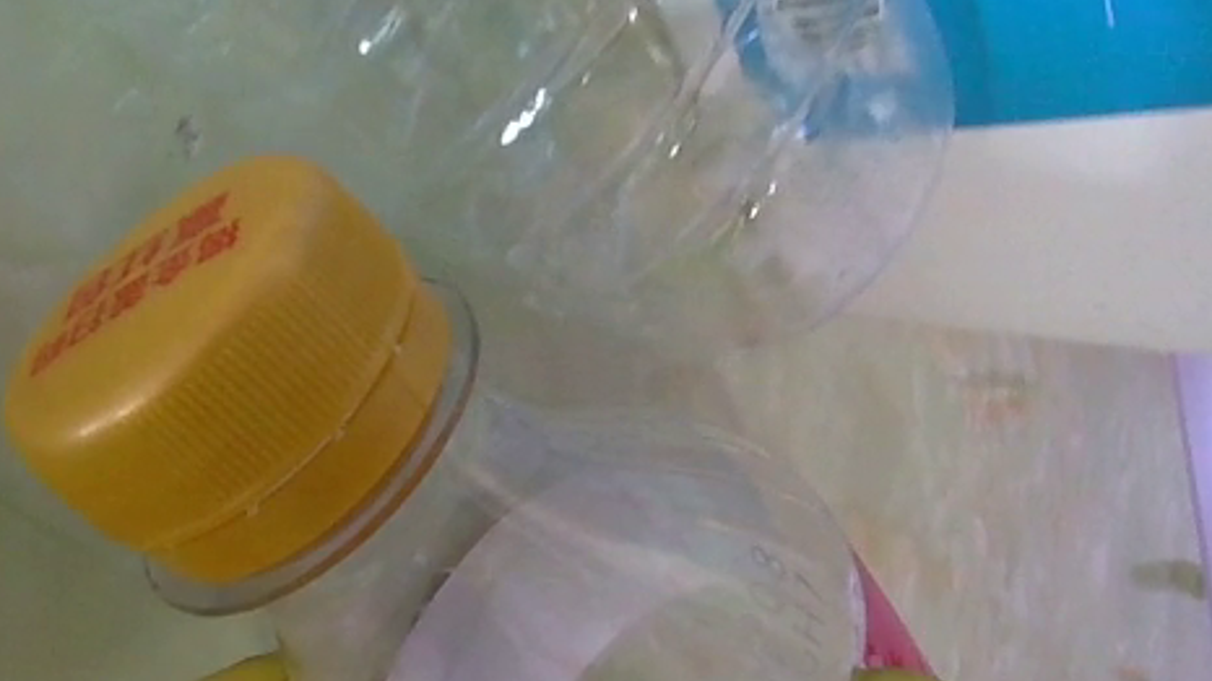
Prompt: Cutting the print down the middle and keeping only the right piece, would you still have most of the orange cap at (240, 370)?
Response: no

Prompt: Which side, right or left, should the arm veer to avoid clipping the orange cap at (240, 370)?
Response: right

